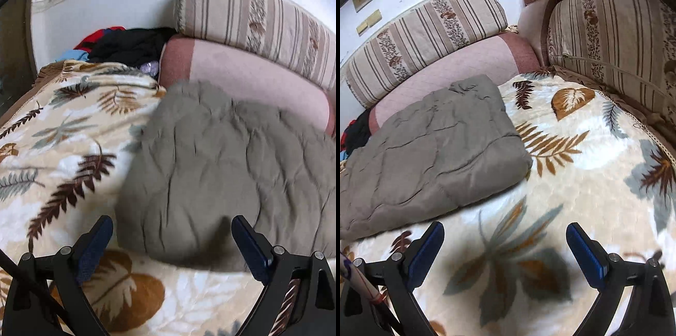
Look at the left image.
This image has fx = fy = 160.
estimated depth of the pink bolster at (251, 78) (centimeters):
40
the point at (240, 235) depth estimate (centimeters):
9
the grey quilted garment at (225, 165) observed depth (centimeters):
15
